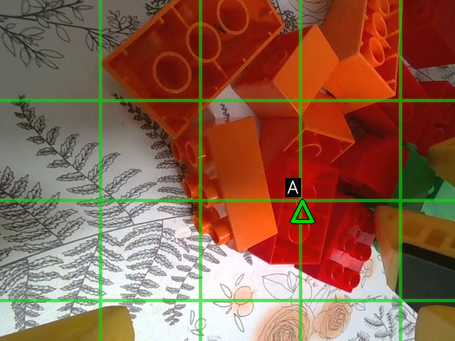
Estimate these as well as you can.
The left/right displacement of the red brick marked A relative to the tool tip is 0.9 centimetres right.
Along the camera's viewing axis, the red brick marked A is 15.8 centimetres out.
